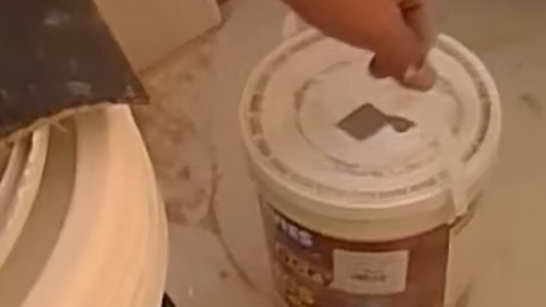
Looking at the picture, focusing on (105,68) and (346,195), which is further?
(346,195)

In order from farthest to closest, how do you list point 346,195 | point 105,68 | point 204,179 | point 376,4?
1. point 204,179
2. point 346,195
3. point 376,4
4. point 105,68

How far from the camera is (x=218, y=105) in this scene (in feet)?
3.031

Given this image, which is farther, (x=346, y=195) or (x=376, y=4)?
(x=346, y=195)

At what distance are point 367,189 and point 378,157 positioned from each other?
28 millimetres

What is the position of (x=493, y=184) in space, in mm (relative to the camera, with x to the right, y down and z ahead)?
(210, 29, 863)

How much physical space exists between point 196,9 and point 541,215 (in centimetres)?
42.5

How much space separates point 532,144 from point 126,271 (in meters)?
0.599

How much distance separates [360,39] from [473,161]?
14.0 cm

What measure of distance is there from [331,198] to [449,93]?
0.373 feet

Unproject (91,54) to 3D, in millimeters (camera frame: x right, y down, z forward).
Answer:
(-71, -39, 376)

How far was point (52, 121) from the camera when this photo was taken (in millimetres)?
353

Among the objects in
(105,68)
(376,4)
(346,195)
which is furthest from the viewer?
(346,195)

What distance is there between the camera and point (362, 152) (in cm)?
59.7

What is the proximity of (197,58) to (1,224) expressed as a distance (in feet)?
2.117

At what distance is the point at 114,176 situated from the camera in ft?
1.199

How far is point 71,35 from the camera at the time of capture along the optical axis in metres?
0.383

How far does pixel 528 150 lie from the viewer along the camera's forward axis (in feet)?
2.875

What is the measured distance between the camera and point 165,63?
95.6cm

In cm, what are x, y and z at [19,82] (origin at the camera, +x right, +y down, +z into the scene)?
(-9.6, -2.7, 36.7)

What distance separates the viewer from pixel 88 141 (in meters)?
0.357

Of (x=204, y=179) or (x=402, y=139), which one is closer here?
(x=402, y=139)

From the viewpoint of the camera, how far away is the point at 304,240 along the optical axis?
2.033 feet
